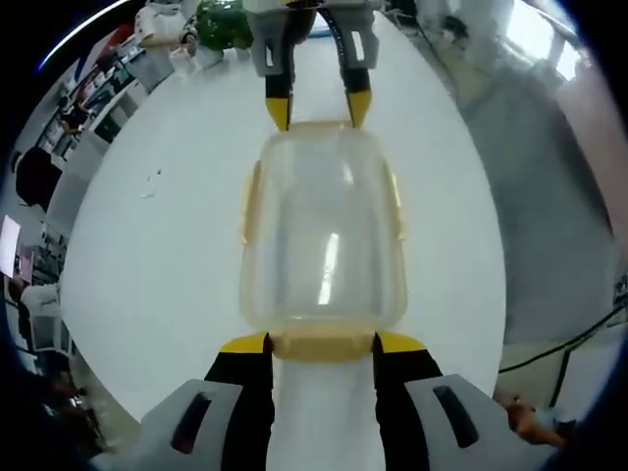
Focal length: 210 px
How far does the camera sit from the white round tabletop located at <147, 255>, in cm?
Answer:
24.6 cm
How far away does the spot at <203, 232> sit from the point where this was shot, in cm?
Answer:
24.8 cm
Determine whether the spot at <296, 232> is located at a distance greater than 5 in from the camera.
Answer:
yep
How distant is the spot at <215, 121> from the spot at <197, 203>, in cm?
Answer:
20.3 cm
